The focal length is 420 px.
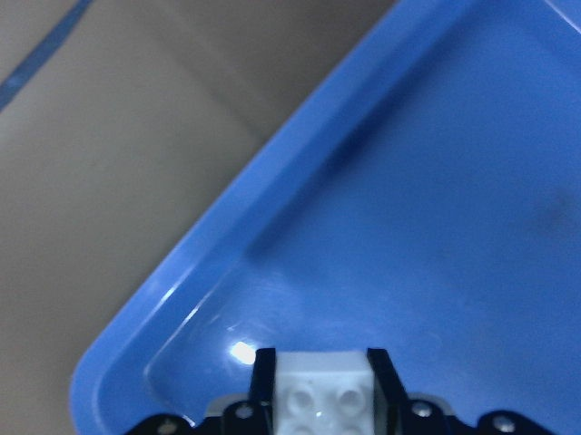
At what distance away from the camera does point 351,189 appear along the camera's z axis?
219mm

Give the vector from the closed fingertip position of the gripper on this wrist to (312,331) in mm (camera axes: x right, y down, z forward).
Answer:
(-2, 2, 63)

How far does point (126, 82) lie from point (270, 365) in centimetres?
16.6

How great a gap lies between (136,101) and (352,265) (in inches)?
5.63

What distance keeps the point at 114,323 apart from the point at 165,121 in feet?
0.343

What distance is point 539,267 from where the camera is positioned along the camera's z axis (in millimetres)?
219

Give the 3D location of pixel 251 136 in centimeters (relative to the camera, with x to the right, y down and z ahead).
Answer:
(-2.2, -4.2, 21.9)

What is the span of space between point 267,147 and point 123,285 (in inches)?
4.32

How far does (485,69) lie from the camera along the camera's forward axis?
21.4 centimetres

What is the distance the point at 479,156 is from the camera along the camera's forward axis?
0.711 ft

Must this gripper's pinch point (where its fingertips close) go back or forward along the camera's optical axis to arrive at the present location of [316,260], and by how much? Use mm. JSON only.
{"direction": "forward", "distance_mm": 61}

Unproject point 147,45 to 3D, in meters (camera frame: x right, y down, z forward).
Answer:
(-0.077, -0.090, 0.220)

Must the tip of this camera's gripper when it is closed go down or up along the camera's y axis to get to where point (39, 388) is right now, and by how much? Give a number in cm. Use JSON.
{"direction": "down", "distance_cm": 3.7}

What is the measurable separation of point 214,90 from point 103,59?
0.202 feet

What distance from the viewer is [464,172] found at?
21.7 cm

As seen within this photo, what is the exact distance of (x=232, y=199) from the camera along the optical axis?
201 millimetres

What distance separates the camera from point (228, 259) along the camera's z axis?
22.1 cm

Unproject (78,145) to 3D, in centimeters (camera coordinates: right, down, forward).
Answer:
(-11.5, -3.8, 22.4)

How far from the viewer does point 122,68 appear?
221 millimetres

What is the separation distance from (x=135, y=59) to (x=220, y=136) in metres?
0.061

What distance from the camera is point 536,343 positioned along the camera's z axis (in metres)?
0.220

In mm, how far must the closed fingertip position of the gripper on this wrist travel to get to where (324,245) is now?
74
